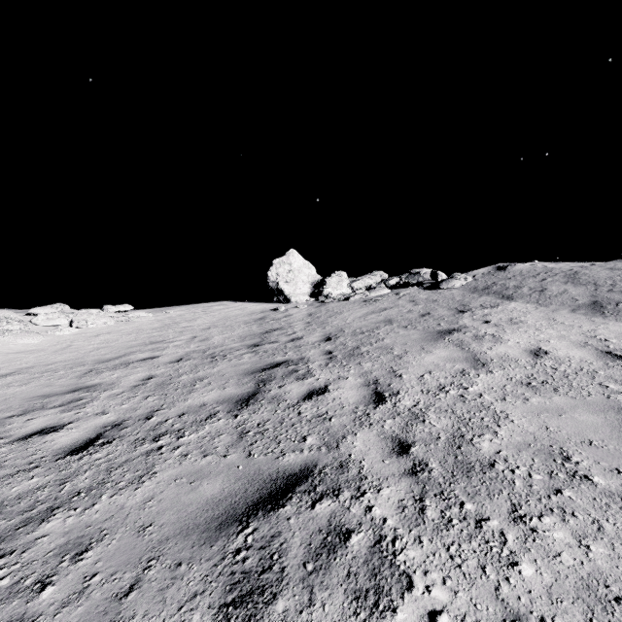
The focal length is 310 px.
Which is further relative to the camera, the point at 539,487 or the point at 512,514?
the point at 539,487

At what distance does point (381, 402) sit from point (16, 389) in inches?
302

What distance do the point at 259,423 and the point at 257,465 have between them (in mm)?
1049

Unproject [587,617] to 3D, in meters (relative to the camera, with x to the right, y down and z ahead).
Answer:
(1.43, 1.58, 1.60)

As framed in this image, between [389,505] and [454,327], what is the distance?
20.4 ft

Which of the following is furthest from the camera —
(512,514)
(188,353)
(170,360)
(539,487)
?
(188,353)

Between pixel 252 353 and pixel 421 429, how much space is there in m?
5.39

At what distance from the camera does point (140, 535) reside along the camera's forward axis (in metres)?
2.46

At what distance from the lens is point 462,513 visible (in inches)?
92.8

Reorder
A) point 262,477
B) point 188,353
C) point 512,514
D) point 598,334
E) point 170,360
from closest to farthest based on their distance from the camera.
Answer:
point 512,514
point 262,477
point 598,334
point 170,360
point 188,353

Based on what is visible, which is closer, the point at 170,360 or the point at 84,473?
the point at 84,473

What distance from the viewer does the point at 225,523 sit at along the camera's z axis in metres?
2.48

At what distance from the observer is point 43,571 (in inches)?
86.9

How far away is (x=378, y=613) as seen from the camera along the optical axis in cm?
171

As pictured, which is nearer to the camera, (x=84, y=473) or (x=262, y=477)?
(x=262, y=477)

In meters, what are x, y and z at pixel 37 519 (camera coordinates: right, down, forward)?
(-2.46, 1.88, 2.80)

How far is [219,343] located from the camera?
1005 cm

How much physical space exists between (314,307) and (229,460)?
11.4 metres

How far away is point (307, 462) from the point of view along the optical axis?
3.22 m

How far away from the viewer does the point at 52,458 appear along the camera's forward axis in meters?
3.93

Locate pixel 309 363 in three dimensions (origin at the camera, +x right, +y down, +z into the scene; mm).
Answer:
(-32, 1150, 6750)

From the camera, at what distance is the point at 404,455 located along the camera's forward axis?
10.4 feet

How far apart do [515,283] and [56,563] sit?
13768 millimetres
